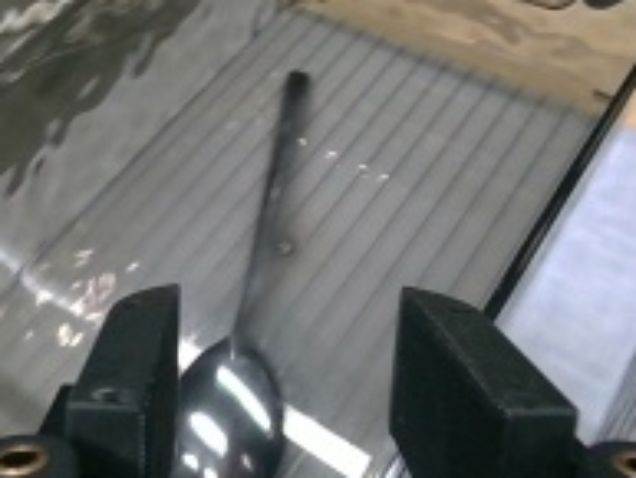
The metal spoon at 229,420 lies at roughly 20.9 cm from the camera.
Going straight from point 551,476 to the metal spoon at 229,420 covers 14.8 cm.
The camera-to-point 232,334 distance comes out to 23.4 cm.
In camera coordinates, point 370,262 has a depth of 25.2 cm.
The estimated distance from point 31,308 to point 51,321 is 1.0 cm.
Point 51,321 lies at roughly 23.5 cm from the camera.
